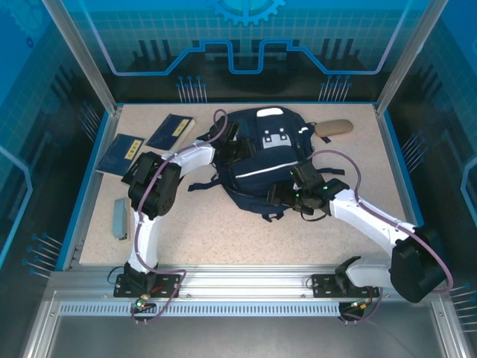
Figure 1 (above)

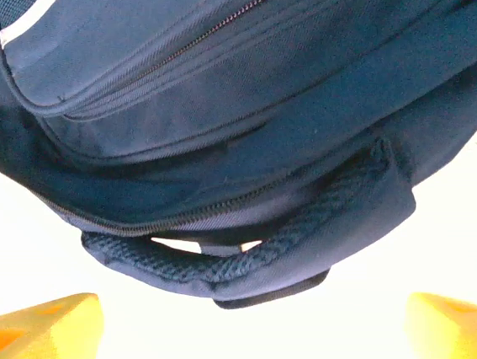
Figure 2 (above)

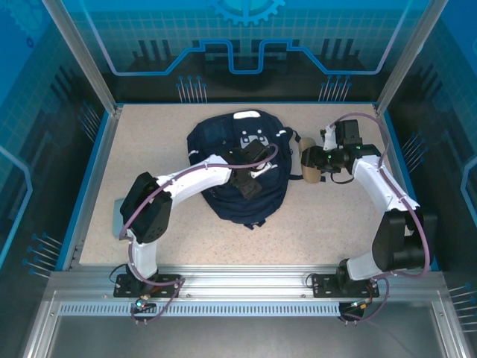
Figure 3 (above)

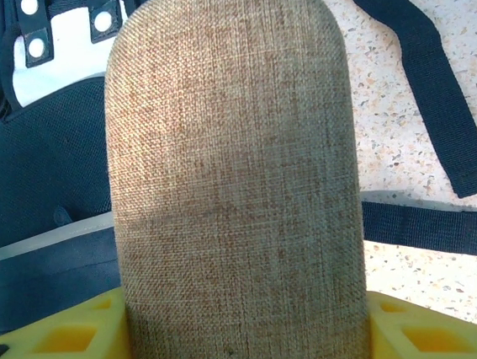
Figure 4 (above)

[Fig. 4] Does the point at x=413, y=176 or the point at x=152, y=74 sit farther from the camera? The point at x=413, y=176 is deeper.
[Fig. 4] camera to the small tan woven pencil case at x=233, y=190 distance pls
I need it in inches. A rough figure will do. Somewhere near 3 inches.
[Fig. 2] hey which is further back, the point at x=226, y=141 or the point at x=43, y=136 The point at x=43, y=136 is further away.
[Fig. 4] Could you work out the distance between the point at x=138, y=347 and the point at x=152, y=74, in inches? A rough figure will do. That's roughly 2 inches.
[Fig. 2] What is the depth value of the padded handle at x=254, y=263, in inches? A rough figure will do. 5 inches, roughly.
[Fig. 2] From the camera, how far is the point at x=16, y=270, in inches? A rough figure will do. That's 11 inches.
